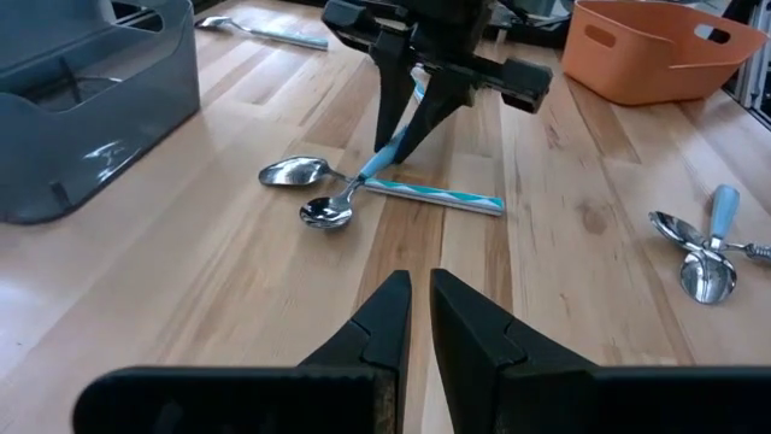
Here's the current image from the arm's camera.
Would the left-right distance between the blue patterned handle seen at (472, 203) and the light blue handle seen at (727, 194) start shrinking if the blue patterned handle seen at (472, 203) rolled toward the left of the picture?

no

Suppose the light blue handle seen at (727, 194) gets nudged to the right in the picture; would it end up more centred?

no

